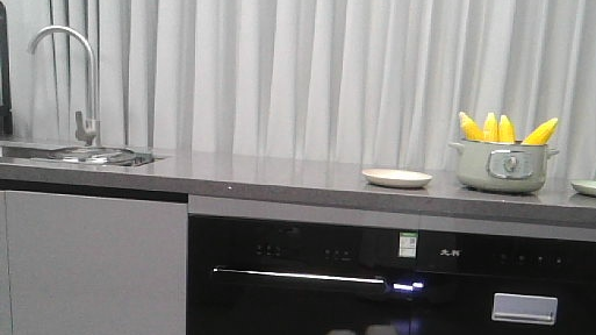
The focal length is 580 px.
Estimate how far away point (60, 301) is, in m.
1.46
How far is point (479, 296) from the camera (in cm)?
146.9
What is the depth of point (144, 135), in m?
2.03
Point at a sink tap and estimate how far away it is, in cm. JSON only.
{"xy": [88, 127], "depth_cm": 185.8}
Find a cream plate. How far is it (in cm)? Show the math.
Pixel: (386, 177)
Edge pixels: (364, 176), (428, 181)
Apparent span = √((428 − 364)² + (181 − 176)²) = 64 px
True span ≈ 16.7 cm
Depth = focal length × true span / apparent span = 580 × 16.7 / 64 = 151.3 cm
